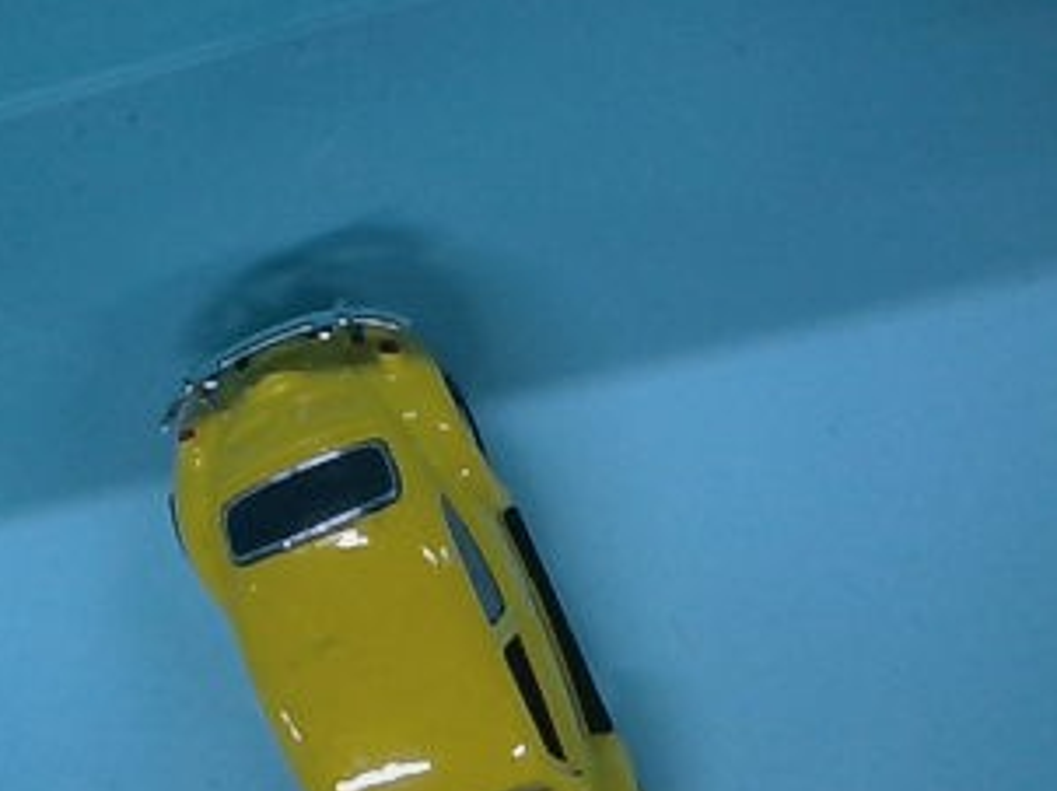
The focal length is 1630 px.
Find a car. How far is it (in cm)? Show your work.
Pixel: (355, 537)
Edges: (275, 729), (554, 597)
Size in pixels = √((554 − 275)² + (729 − 597)²) = 309 px
Physical size ≈ 4.5 cm
Distance from the camera = focal length × physical size ÷ size in pixels = 1630 × 4.5 ÷ 309 = 23.7 cm
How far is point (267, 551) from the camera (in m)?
0.223
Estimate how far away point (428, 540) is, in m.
0.222
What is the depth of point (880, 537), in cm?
24.7
